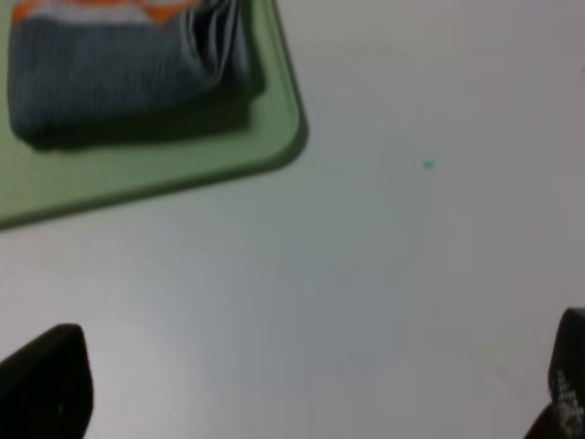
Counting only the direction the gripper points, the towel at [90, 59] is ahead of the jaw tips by twenty-six centimetres.
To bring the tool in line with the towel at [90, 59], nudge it left.
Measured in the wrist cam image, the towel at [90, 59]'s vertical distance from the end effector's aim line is three centimetres up.
